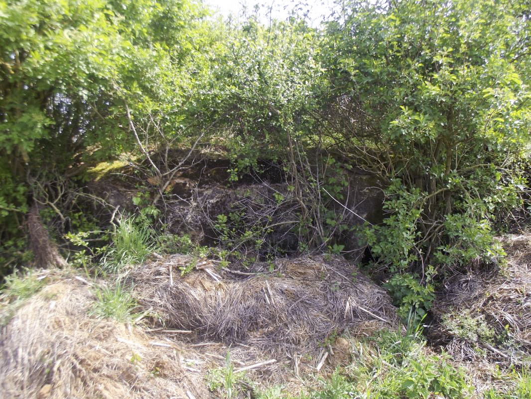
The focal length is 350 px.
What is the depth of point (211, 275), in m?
4.03
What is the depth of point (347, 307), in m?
3.80
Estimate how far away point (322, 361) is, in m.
3.33
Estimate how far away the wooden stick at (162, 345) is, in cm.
331.4
